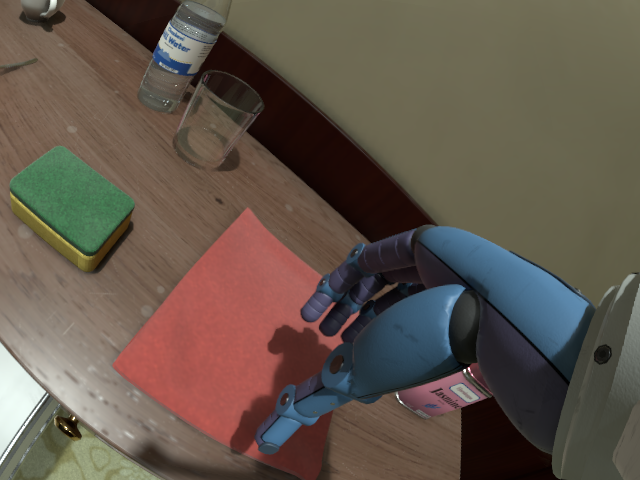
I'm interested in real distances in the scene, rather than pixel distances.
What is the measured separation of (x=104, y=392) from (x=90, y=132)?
10.05 inches

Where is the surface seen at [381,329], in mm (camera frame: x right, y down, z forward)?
(20, 29, 95)

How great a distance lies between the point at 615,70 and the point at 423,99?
0.32 metres

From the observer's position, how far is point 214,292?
0.834 ft

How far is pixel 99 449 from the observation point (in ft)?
1.86

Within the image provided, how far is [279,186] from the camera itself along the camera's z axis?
1.382 feet

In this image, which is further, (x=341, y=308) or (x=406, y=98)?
(x=406, y=98)

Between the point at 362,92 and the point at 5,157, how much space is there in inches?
16.95

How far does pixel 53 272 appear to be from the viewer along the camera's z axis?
0.543 ft

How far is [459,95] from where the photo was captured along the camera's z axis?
0.36 meters

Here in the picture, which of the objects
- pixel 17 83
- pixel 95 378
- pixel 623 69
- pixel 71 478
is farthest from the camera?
pixel 71 478

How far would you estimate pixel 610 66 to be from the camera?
0.829ft

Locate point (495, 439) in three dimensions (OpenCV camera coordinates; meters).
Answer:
(0.611, 0.695, 0.795)

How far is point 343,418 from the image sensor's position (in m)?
0.26

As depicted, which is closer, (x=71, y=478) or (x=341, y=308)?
(x=341, y=308)

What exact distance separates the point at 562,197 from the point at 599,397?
1.625 feet

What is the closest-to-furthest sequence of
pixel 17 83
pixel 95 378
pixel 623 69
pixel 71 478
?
pixel 95 378
pixel 17 83
pixel 623 69
pixel 71 478

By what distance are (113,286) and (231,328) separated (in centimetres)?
10.3

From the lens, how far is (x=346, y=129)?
43.0cm

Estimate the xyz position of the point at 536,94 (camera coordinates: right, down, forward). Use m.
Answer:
(0.302, -0.203, 0.322)

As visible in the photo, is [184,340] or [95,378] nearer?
[95,378]

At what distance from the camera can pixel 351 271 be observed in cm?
18.3

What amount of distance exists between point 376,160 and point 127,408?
0.42 metres
